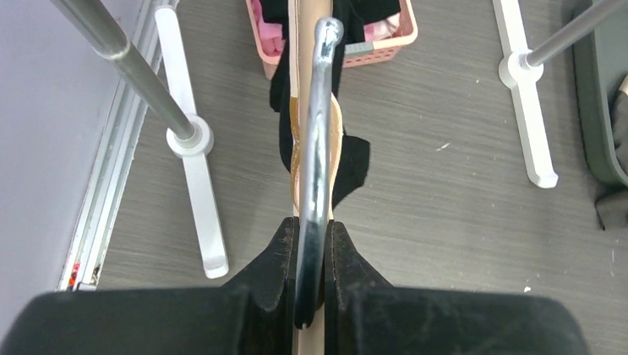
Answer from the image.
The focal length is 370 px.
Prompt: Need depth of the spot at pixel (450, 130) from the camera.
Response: 55.4 cm

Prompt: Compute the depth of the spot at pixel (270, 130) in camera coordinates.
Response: 52.3 cm

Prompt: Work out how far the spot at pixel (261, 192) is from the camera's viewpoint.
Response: 50.9 cm

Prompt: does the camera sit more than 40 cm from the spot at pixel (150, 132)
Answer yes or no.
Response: Yes

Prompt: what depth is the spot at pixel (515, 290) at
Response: 52.8 cm

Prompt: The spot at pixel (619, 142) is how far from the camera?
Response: 52.5 cm

